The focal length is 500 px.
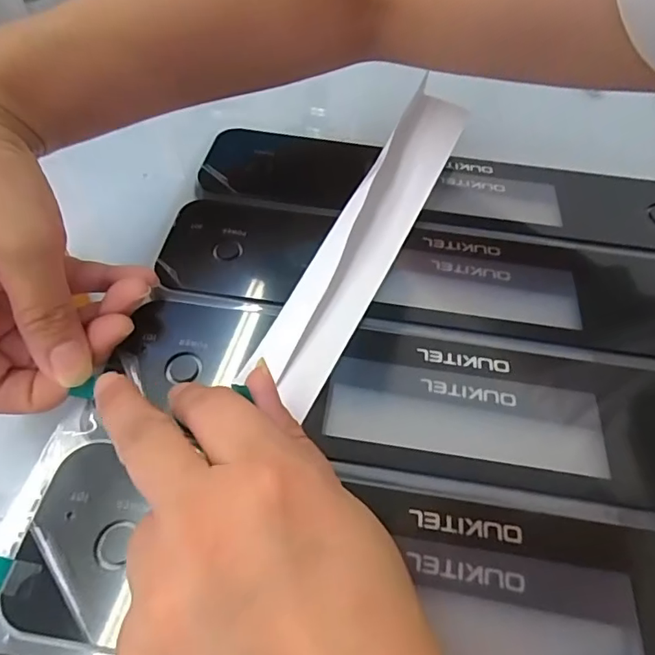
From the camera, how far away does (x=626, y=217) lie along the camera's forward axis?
0.955 feet

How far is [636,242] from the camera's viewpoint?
0.895 ft

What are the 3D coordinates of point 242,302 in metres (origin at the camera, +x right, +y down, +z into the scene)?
(-0.042, -0.013, 0.247)

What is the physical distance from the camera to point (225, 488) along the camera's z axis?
0.143 meters

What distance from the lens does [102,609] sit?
0.573 ft

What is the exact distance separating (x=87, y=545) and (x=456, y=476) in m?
0.141

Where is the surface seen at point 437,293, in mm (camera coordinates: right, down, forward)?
(57, -18, 254)

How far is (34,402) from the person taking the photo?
0.705 feet

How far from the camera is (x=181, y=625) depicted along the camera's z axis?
128 mm

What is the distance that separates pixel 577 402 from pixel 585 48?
0.162 meters

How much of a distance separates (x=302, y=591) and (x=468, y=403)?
119 mm

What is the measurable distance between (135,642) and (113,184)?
0.293 metres

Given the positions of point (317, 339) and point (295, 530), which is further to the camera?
point (317, 339)

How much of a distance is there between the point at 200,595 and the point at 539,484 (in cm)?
13.9

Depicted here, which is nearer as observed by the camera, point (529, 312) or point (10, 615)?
point (10, 615)

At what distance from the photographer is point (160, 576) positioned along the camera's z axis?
0.133m

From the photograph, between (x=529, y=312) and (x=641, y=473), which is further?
(x=641, y=473)

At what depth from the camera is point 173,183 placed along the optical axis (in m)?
0.353

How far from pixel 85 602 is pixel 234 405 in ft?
0.270

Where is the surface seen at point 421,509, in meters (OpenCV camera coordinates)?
(0.036, 0.069, 0.197)

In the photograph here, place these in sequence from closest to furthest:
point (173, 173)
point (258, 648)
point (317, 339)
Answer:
point (258, 648)
point (317, 339)
point (173, 173)

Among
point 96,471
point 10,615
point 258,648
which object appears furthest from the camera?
point 96,471

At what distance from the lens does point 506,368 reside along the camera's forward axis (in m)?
0.231
